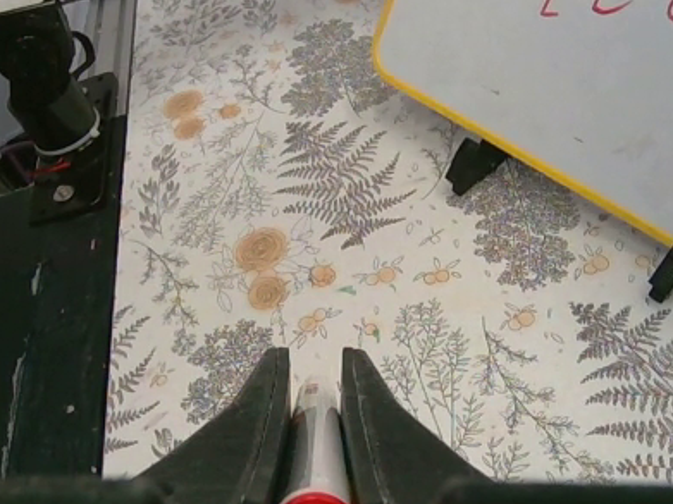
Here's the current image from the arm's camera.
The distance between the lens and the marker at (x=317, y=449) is 10 cm.
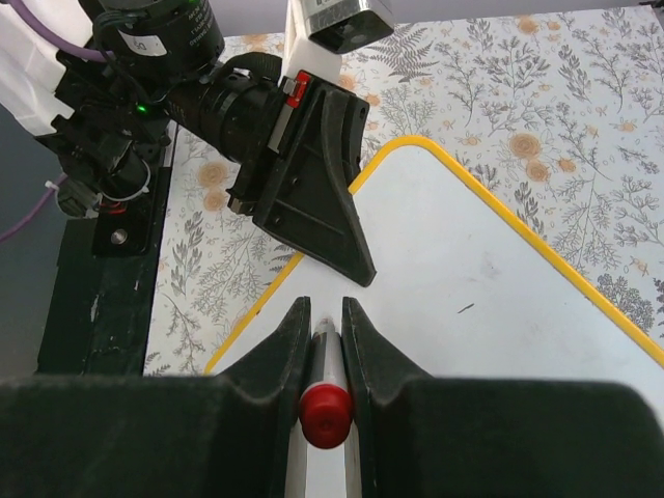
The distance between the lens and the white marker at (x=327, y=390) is 8 cm.
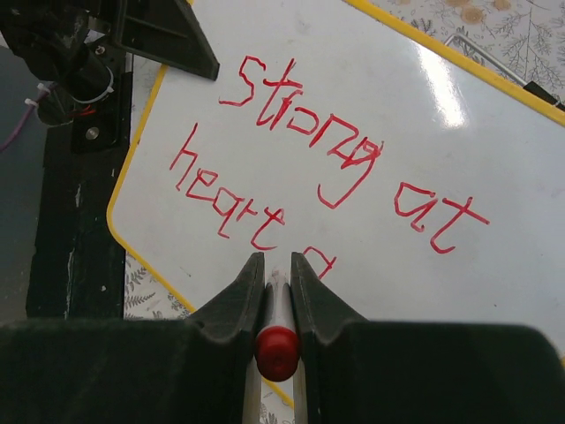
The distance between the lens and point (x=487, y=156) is 20 cm.
